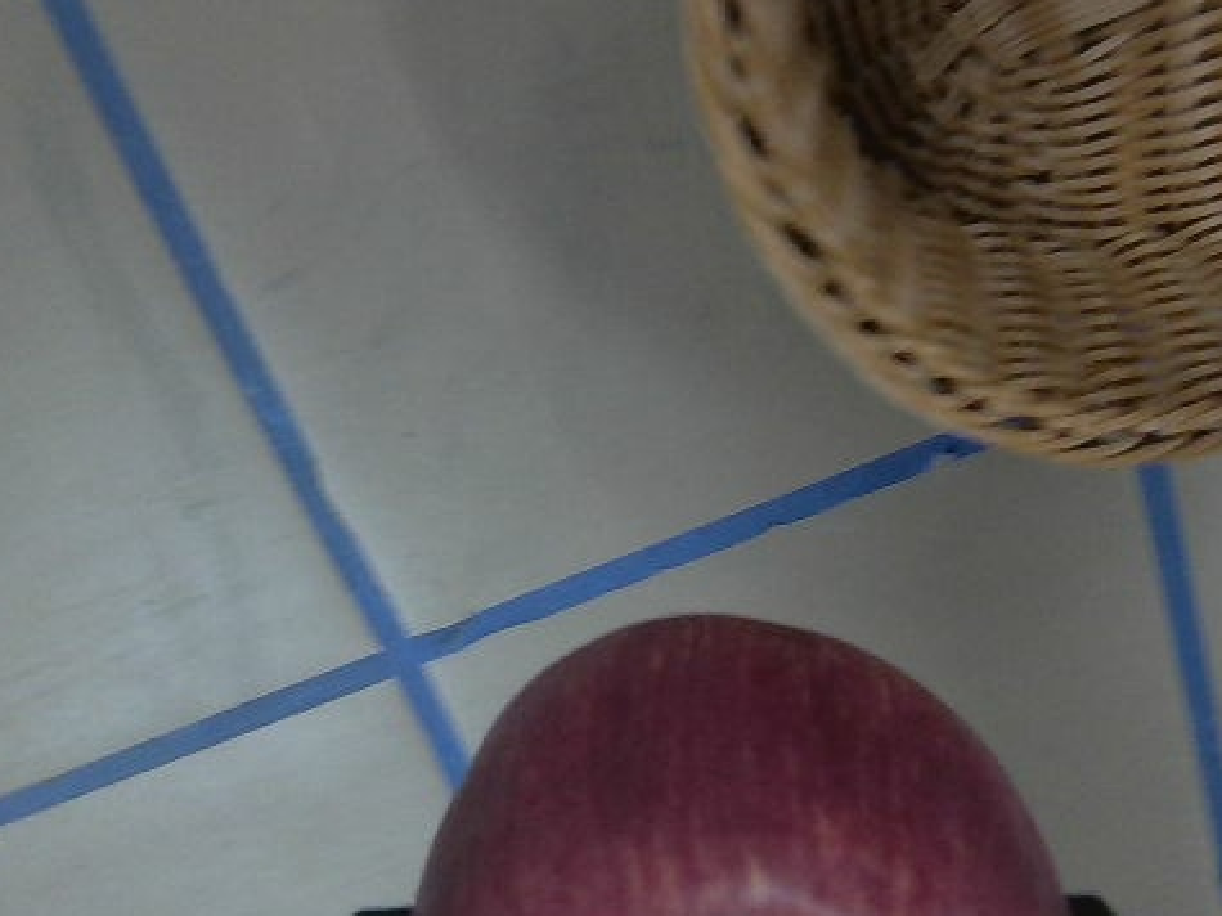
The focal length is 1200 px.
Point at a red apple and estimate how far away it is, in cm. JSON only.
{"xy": [739, 894], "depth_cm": 11.6}
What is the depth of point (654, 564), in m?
0.367
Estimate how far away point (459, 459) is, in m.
0.350
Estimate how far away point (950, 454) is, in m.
0.360
